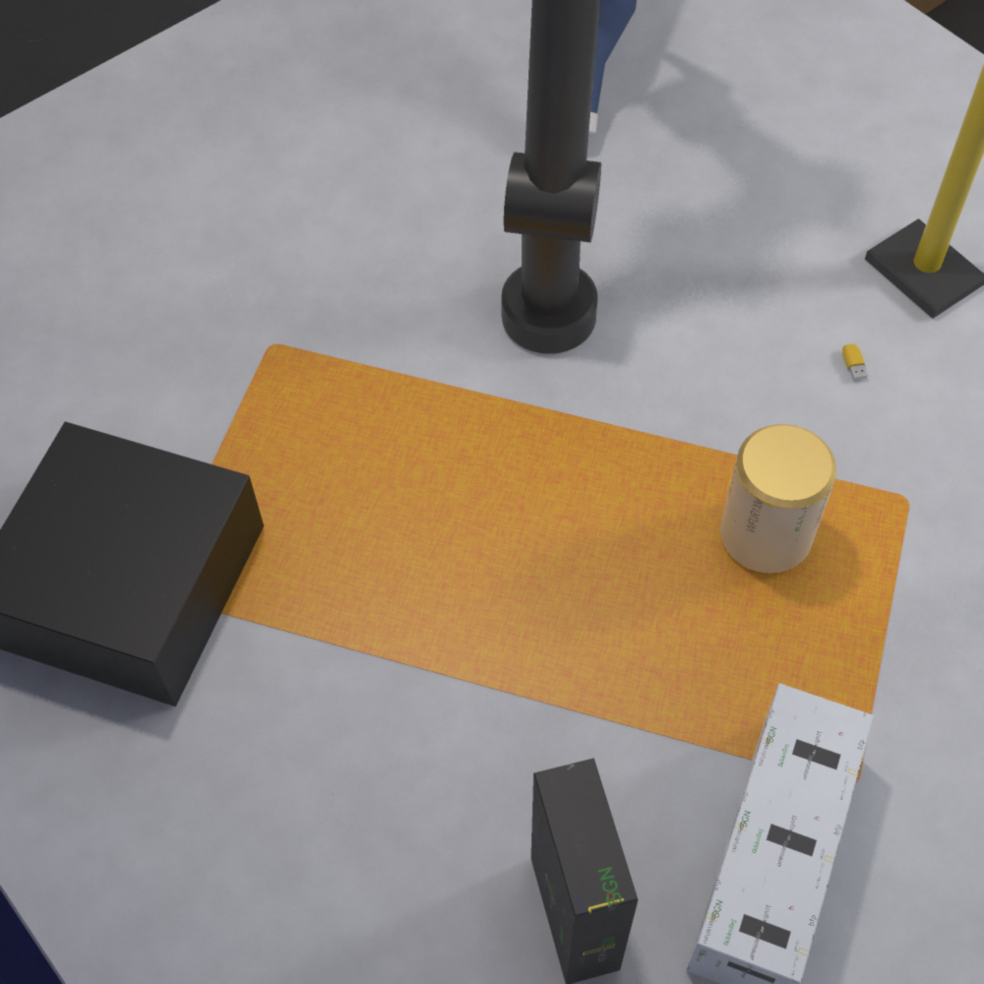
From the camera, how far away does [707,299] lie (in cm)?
130.9

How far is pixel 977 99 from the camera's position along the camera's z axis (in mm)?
1135

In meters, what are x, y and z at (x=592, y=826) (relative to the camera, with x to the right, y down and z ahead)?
(0.061, 0.201, 0.881)

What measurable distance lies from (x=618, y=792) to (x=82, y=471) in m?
0.47

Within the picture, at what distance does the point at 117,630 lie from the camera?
3.465 feet

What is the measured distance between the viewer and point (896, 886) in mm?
1033

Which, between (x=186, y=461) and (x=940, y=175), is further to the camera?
(x=940, y=175)

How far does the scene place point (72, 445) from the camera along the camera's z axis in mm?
1140

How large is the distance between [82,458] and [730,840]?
1.855 ft

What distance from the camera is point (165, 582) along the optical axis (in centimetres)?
107.6

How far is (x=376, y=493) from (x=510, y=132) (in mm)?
426

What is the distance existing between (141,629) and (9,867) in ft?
0.64

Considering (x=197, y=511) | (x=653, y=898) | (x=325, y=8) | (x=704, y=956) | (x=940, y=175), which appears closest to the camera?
(x=704, y=956)

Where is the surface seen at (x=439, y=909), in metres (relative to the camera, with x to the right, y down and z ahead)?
(-0.037, 0.294, 1.028)

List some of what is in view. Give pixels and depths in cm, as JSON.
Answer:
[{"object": "box", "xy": [581, 871], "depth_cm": 86.6}]

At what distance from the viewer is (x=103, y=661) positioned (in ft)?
3.53

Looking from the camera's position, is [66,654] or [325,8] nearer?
[66,654]

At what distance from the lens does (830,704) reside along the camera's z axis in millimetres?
1027
